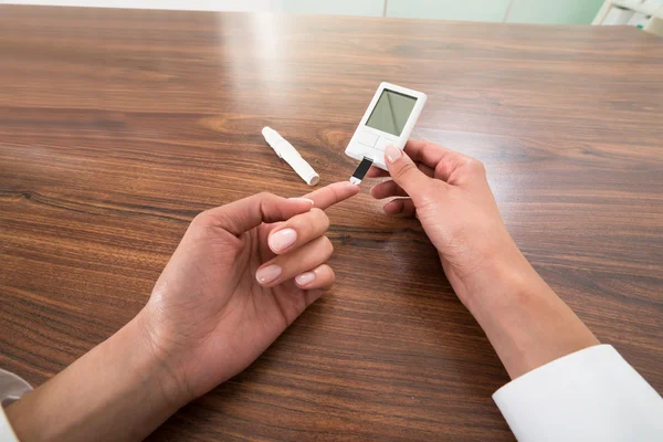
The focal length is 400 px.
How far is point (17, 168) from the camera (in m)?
0.441
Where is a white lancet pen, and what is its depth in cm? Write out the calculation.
Position in the image: (291, 156)
Opposite edges: (263, 127), (317, 182)
Size in the image = √((317 − 263)² + (182 − 127)²) = 77 px
Physical size ≈ 8.6 cm
Depth = focal length × physical size ÷ size in the image = 400 × 8.6 ÷ 77 = 44.7 cm
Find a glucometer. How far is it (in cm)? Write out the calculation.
Position in the image: (385, 126)
Opposite edges: (350, 180), (409, 90)
Size in the image = √((409 − 350)² + (180 − 90)²) = 108 px
Physical size ≈ 10.9 cm
Depth = focal length × physical size ÷ size in the image = 400 × 10.9 ÷ 108 = 40.4 cm
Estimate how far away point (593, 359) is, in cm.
26.5
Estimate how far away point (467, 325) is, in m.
0.316
